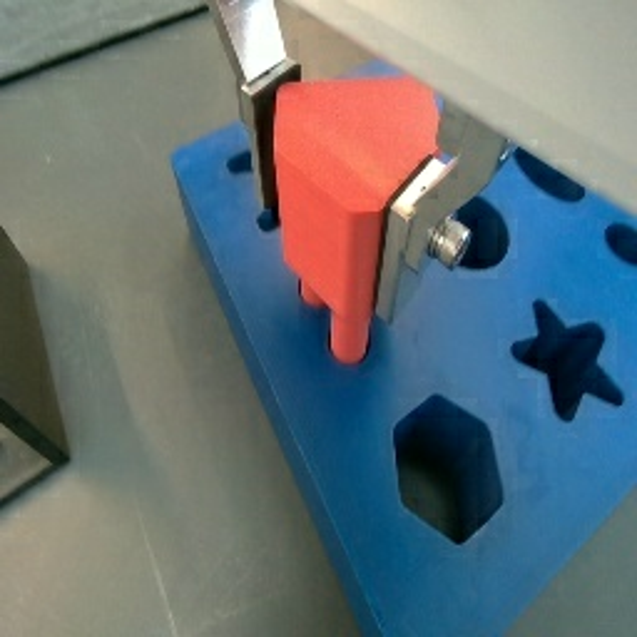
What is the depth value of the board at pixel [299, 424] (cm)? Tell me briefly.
Estimated at 15.3 centimetres.
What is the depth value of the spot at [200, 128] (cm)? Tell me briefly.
Estimated at 31.1 centimetres.
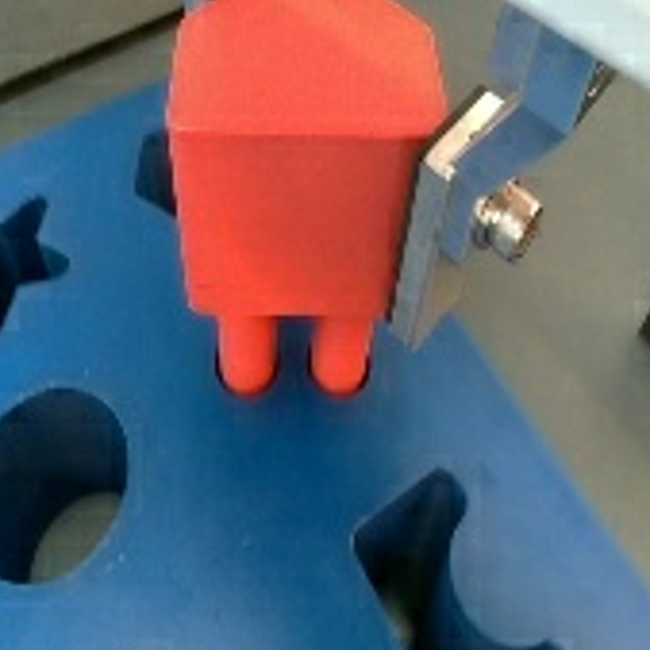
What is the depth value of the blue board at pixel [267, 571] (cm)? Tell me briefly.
Estimated at 14.3 centimetres.
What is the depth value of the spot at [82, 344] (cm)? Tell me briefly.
Estimated at 17.2 centimetres.
